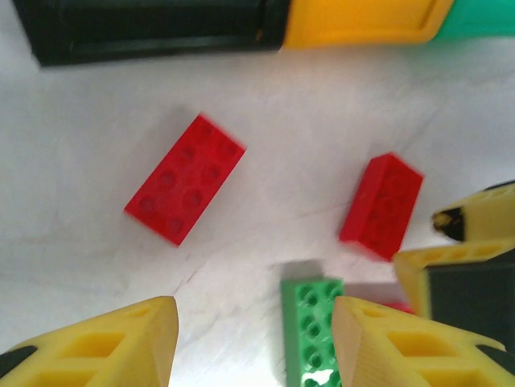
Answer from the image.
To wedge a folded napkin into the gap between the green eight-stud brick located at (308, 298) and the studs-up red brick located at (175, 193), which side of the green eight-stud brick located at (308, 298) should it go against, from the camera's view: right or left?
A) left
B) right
A
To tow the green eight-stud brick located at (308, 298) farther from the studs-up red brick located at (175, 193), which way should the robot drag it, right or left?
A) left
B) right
B
